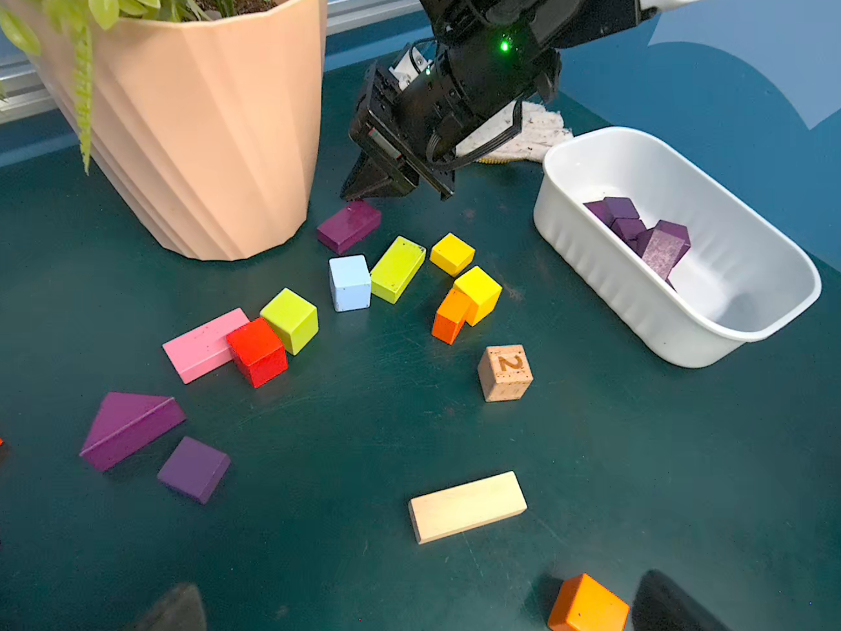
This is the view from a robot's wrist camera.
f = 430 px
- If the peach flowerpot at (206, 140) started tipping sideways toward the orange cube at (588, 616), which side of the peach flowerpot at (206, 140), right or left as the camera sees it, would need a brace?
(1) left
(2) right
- (2) right
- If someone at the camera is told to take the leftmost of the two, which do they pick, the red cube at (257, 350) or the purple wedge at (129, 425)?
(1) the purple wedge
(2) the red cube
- (1) the purple wedge
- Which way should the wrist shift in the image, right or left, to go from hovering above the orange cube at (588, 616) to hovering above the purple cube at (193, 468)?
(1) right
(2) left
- (2) left
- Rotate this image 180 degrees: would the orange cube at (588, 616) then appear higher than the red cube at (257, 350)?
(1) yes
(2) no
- (1) yes
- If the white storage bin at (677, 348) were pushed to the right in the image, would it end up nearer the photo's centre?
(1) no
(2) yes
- (1) no
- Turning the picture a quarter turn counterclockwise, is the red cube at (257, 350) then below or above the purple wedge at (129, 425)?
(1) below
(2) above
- (2) above
